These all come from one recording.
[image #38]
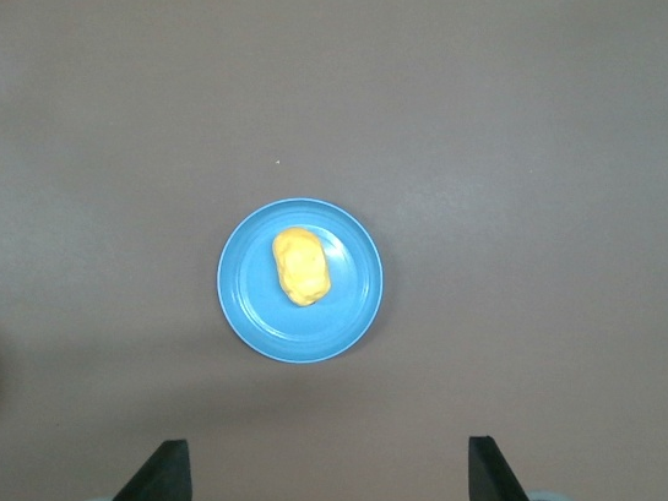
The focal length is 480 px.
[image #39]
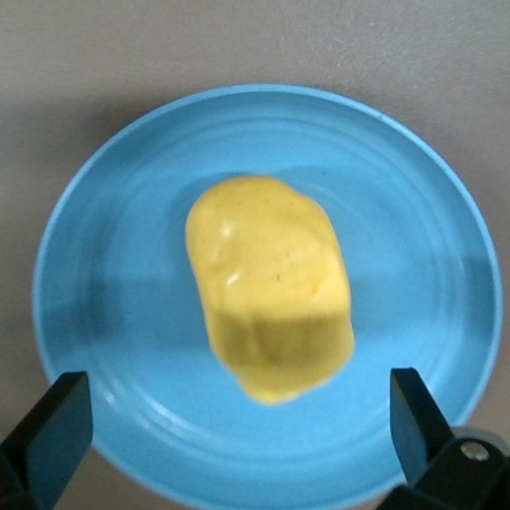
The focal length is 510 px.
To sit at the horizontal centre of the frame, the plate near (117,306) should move right.
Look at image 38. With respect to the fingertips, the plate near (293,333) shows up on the left side of the frame.
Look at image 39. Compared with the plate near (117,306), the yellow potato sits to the right in the photo.
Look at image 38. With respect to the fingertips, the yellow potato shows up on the left side of the frame.
